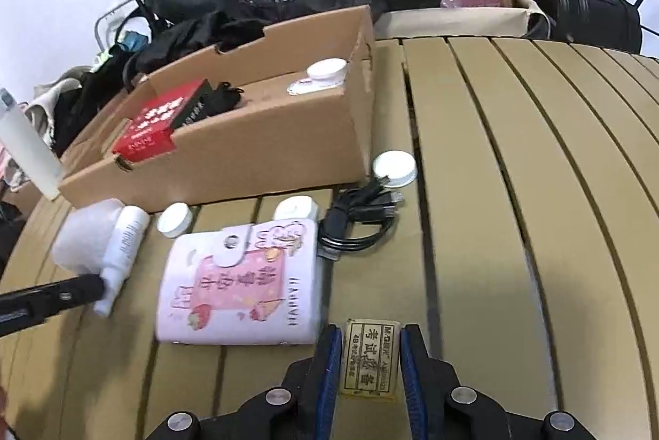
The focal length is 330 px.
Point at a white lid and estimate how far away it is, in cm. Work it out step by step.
Pixel: (395, 166)
Edge pixels: (373, 169), (416, 169)
Size in pixels = 416 - 373 = 43 px
Physical size ≈ 2.9 cm
Depth = focal length × physical size / size in pixels = 330 × 2.9 / 43 = 22.3 cm
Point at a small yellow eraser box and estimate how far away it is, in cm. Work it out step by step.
Pixel: (369, 359)
Edge pixels: (367, 398), (373, 319)
Size in pixels = √((373 - 367)² + (398 - 319)²) = 79 px
Physical size ≈ 3.0 cm
Depth = focal length × physical size / size in pixels = 330 × 3.0 / 79 = 12.5 cm
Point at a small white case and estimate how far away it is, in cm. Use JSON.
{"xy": [297, 209], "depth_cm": 20.7}
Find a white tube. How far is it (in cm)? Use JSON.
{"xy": [122, 249], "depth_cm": 20.7}
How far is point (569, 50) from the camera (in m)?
0.306
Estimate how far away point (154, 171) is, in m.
0.213
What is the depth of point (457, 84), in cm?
27.7
